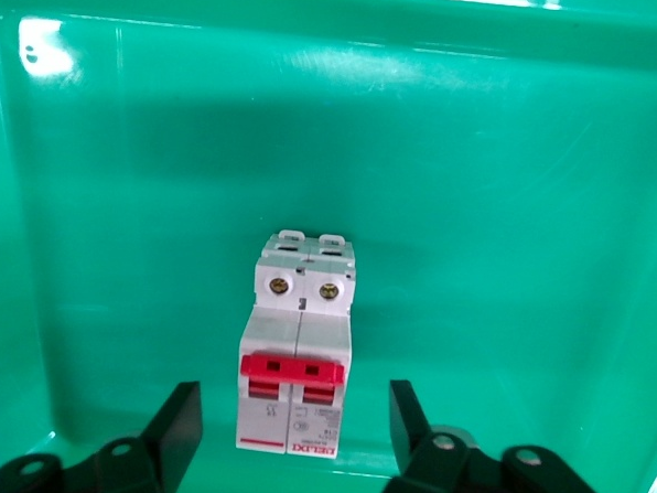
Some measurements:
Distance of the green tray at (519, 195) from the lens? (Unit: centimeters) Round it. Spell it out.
Eighteen centimetres
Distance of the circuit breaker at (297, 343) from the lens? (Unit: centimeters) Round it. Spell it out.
Fourteen centimetres
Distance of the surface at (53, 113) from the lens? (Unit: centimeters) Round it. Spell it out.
Seventeen centimetres
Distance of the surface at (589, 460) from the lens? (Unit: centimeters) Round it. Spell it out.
Twenty-two centimetres
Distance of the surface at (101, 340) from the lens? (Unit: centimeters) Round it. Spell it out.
Twenty-one centimetres
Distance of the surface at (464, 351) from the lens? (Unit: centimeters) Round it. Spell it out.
Twenty-one centimetres
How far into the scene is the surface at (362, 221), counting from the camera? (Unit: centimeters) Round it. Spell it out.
Nineteen centimetres
